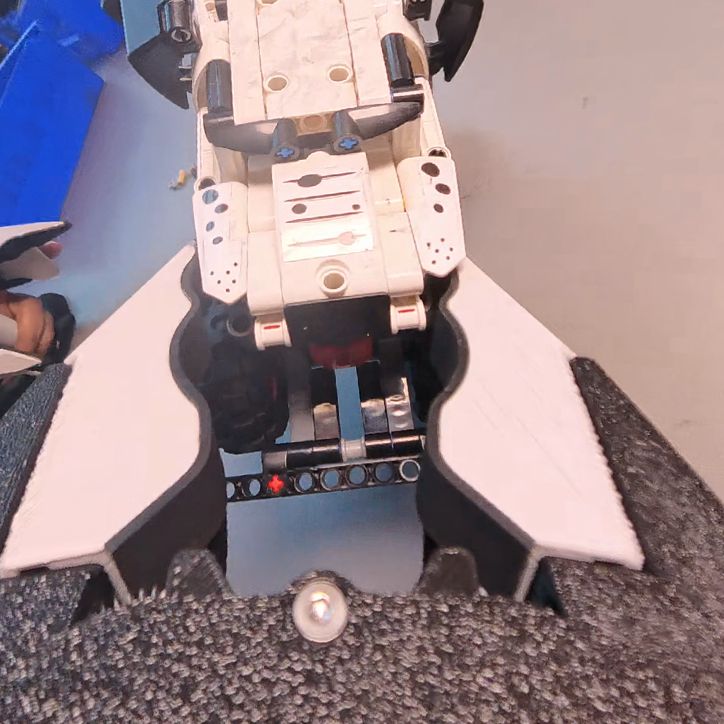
**How far away from the viewer does the surface at (546, 517) sit?
Options: 5.0 inches | 2.8 inches | 1.5 inches | 0.9 inches**
2.8 inches

**How far from the camera would you say the surface at (506, 568) is?
Options: 2.8 inches | 1.9 inches**
2.8 inches

**Depth order question: does the surface at (656, 322) come after the surface at (392, 96) going away from the camera?
Options: Yes | No**
Yes

**checking depth order, the surface at (5, 277) or the surface at (95, 701) nearer the camera?
Options: the surface at (95, 701) | the surface at (5, 277)**
the surface at (95, 701)

